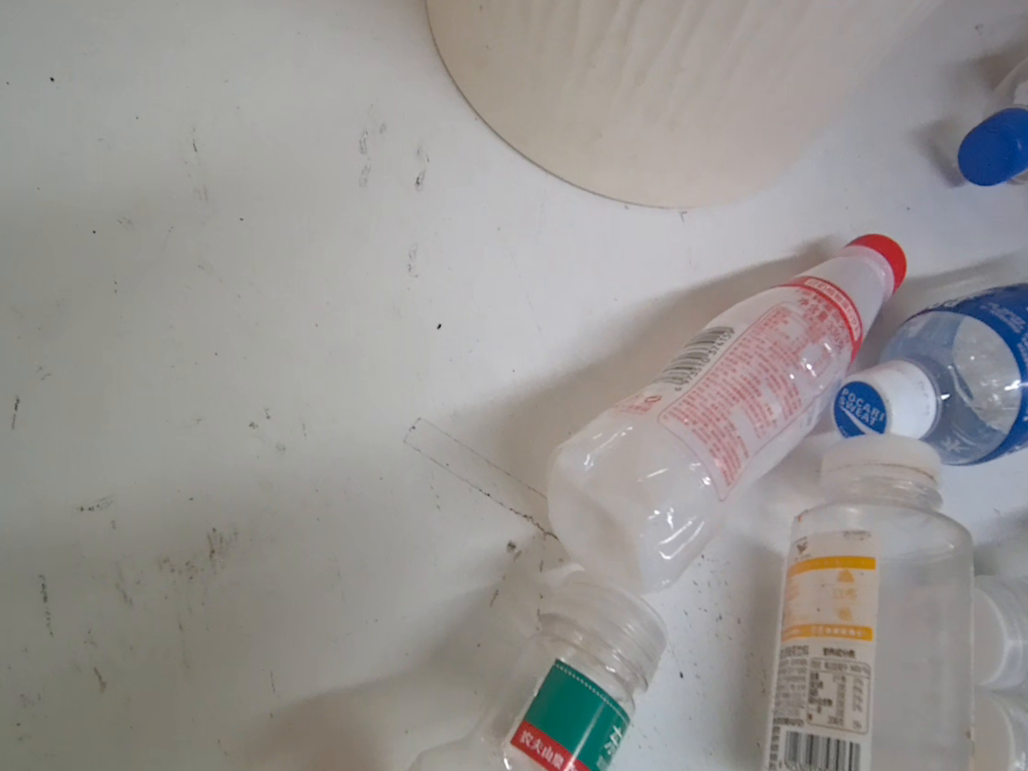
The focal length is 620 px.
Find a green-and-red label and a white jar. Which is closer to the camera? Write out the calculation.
Green-and-red label: at (571, 728), depth: about 18.0 cm
White jar: at (658, 52), depth: about 22.2 cm
Comparison: 18.0 < 22.2
Answer: green-and-red label
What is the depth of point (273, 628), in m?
0.218
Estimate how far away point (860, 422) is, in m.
0.245
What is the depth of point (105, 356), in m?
0.234
